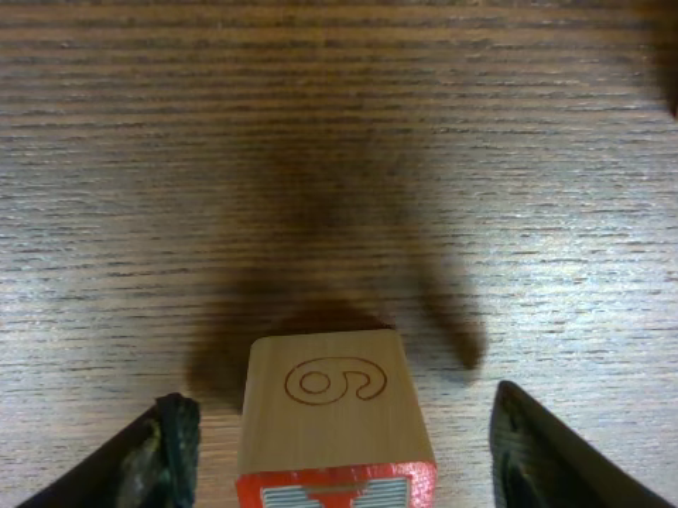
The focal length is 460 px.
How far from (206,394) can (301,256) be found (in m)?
0.041

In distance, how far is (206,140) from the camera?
0.235ft

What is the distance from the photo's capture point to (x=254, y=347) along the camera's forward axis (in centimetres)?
9.0

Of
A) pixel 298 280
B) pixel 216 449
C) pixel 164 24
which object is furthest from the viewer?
pixel 216 449

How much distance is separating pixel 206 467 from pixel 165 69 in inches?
3.64

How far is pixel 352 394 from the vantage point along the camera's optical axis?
0.259ft

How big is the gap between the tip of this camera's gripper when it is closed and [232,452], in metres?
0.030

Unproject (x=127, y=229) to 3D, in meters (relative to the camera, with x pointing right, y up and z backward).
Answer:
(-0.037, 0.004, -0.078)

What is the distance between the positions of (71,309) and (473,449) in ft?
0.321

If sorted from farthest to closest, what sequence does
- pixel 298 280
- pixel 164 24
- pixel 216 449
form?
pixel 216 449 → pixel 298 280 → pixel 164 24

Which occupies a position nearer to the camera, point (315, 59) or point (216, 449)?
point (315, 59)

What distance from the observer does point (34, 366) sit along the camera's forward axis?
0.301 feet

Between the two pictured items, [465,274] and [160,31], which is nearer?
[160,31]

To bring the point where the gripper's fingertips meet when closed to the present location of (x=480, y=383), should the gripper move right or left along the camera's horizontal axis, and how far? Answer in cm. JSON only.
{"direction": "right", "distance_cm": 3.5}

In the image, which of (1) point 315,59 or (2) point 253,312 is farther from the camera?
(2) point 253,312

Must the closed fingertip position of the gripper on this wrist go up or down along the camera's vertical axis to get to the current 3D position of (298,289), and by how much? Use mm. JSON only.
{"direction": "up", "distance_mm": 27}

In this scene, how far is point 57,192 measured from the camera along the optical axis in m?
0.074

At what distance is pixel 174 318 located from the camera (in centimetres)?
8.8

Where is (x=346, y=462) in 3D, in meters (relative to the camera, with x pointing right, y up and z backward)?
(0.001, -0.031, -0.069)

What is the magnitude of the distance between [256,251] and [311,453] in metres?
0.035

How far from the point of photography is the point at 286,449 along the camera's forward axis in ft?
0.231

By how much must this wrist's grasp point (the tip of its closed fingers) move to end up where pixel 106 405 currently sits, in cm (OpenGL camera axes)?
(-4.8, 0.1, -0.4)

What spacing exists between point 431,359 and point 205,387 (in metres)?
0.049

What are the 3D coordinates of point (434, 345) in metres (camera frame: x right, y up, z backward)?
(0.020, -0.019, -0.097)

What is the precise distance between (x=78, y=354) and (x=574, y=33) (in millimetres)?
105

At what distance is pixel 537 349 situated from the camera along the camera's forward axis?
99 mm

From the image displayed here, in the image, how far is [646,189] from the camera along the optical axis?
8.2 centimetres
